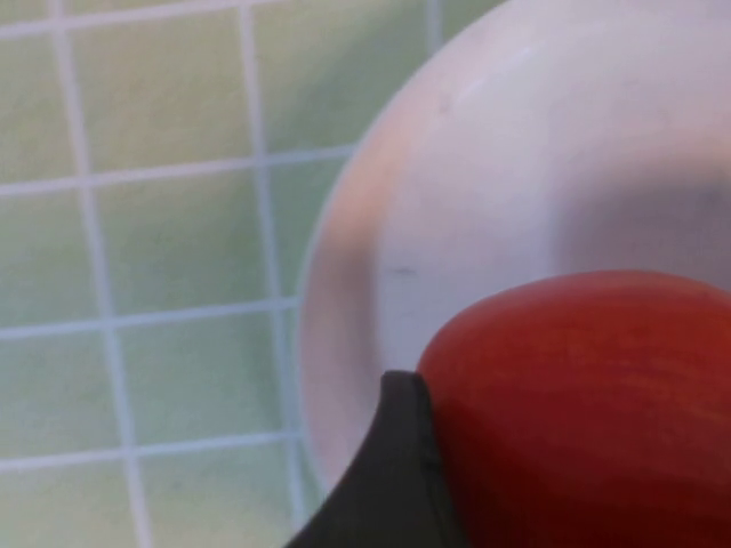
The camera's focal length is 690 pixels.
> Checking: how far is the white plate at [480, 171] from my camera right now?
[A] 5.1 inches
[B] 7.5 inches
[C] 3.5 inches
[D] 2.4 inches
[B]
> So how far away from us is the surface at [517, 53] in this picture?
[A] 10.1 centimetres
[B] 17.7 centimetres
[B]
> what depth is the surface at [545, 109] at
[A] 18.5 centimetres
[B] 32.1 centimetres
[A]
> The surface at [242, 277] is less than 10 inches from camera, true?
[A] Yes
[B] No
[A]
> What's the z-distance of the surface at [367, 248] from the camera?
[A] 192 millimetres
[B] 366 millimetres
[A]
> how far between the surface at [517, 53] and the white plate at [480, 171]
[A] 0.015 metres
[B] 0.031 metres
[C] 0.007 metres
[B]
